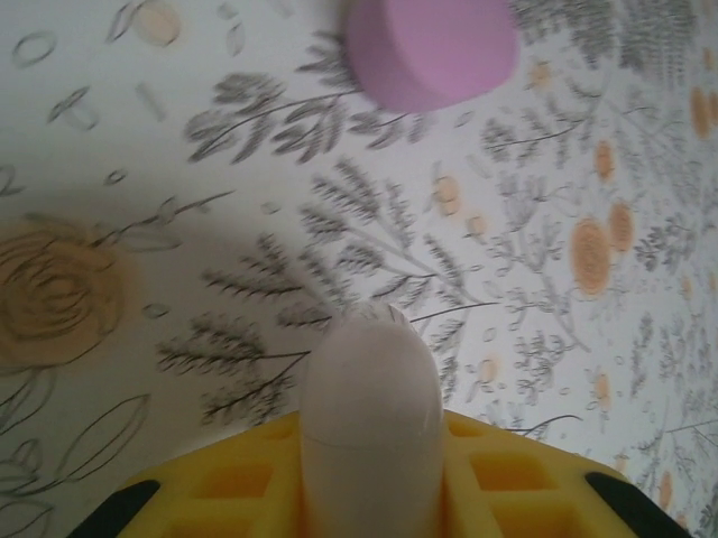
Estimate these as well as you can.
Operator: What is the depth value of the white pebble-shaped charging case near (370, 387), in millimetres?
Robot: It's 65 mm away.
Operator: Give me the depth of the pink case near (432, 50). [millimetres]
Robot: Its depth is about 119 mm.
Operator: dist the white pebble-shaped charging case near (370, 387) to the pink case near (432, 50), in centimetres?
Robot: Around 9.6 cm, point to point.
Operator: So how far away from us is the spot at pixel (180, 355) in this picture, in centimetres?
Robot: The camera is 9.9 cm from the spot at pixel (180, 355).
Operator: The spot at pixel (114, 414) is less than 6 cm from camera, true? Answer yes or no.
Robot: No.
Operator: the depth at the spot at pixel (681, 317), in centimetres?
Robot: It's 29.1 cm away.
